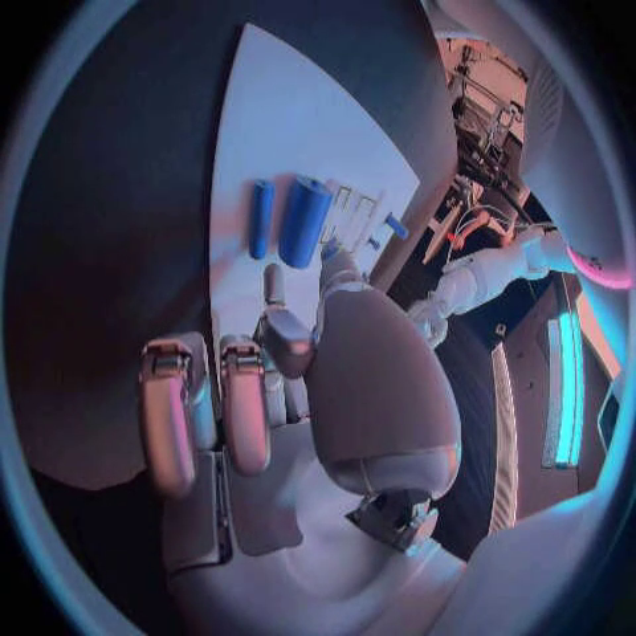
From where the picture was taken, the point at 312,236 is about 13.7 cm away.
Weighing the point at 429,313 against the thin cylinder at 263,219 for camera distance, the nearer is the thin cylinder at 263,219.
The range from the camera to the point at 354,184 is 17.7 cm.
